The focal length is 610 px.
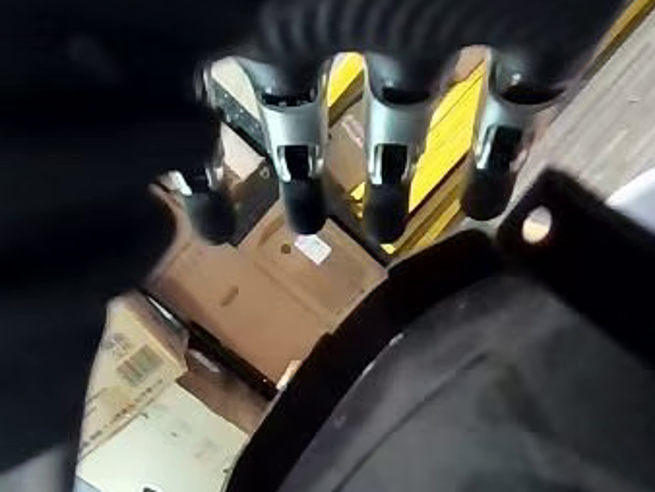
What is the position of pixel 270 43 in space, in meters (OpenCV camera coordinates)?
(-0.008, -0.027, 0.084)

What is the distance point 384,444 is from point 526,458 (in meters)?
0.041

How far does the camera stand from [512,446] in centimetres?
17.8

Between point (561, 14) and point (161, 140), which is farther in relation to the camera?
point (561, 14)

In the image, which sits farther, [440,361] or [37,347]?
[440,361]

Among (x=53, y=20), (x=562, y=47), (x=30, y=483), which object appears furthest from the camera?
(x=562, y=47)

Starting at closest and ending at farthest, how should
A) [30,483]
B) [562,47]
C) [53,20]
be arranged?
[53,20] → [30,483] → [562,47]

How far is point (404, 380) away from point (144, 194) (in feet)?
0.484

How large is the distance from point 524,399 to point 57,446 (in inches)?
5.88

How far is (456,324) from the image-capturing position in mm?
198

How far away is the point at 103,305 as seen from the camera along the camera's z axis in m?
0.068

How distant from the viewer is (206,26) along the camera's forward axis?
6.3 centimetres

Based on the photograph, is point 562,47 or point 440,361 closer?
point 562,47

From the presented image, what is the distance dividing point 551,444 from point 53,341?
166 mm

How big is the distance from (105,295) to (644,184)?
36.3 centimetres

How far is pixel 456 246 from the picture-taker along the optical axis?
0.207 meters

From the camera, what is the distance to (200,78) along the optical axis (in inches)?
2.67

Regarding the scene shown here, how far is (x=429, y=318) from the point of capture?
0.209 m

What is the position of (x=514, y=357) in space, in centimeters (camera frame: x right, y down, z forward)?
(5.6, 3.4, 18.4)

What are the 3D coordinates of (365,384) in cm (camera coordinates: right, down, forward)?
(1.3, 4.8, 20.8)

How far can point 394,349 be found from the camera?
0.689 ft

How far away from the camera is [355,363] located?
21.5cm
